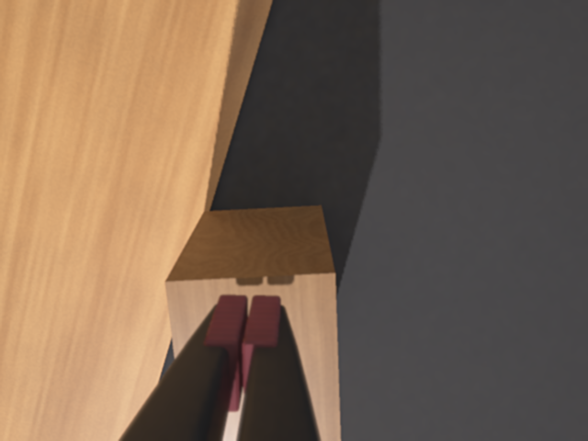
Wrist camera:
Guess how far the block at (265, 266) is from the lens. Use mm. about 123 mm
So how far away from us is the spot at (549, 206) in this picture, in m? about 0.172 m
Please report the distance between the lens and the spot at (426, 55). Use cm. about 15.9 cm
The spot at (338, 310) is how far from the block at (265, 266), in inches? about 2.6 in
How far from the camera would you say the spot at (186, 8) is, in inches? about 6.0 in
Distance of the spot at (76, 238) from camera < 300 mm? yes
